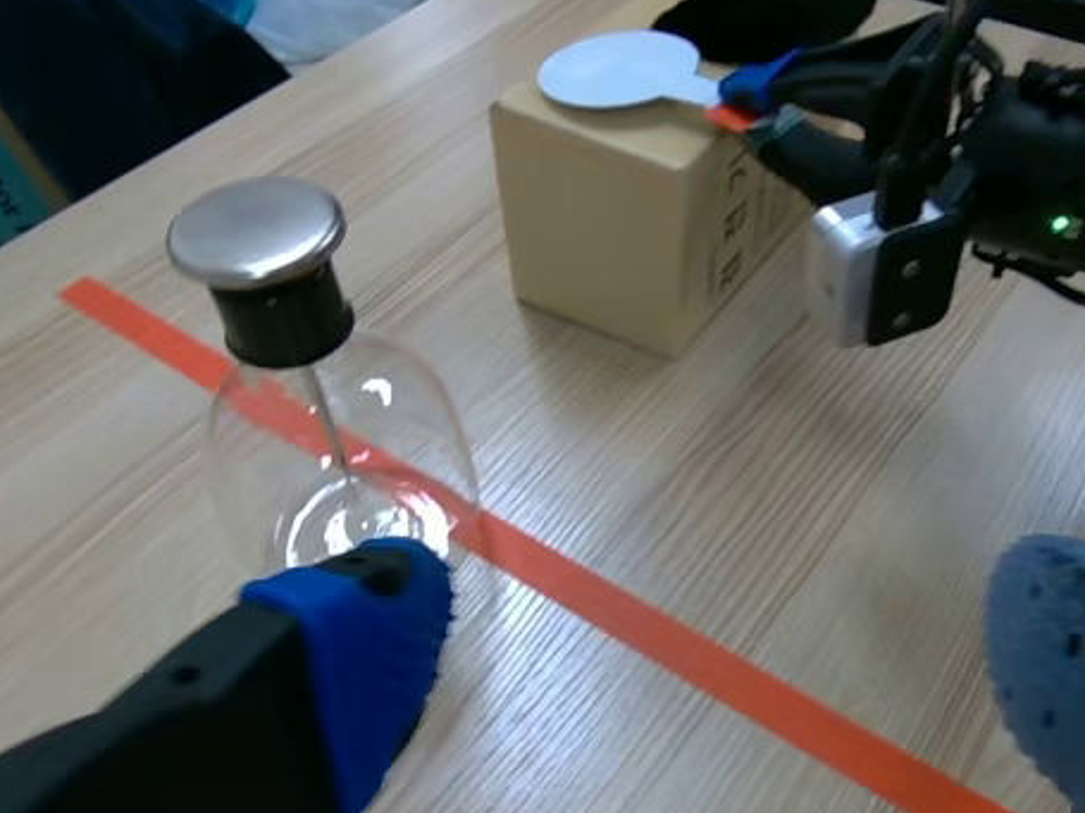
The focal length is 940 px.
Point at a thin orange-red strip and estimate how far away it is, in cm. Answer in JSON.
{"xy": [773, 704], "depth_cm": 34.1}
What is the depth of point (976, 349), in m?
0.449
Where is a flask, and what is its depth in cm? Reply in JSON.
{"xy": [335, 435], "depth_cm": 30.8}
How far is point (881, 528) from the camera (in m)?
0.387
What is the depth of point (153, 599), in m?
0.370
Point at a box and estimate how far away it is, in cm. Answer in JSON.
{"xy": [642, 210], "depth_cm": 39.3}
